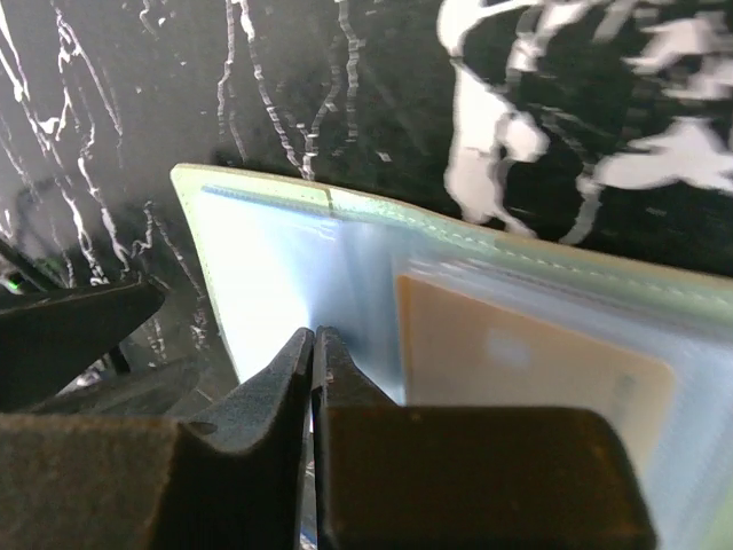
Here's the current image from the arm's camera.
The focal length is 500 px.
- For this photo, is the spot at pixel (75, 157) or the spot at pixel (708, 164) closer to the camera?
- The spot at pixel (708, 164)
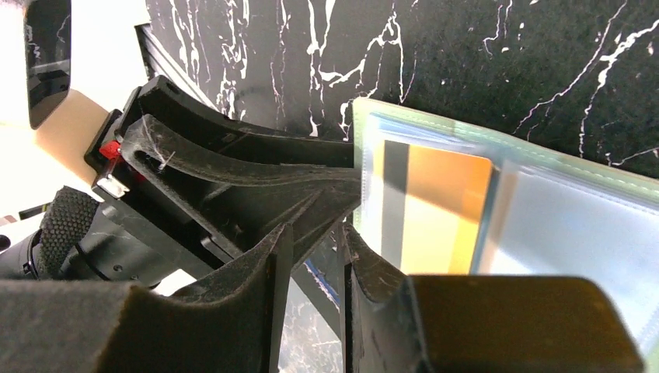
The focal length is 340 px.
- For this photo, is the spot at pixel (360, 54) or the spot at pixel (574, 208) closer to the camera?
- The spot at pixel (574, 208)
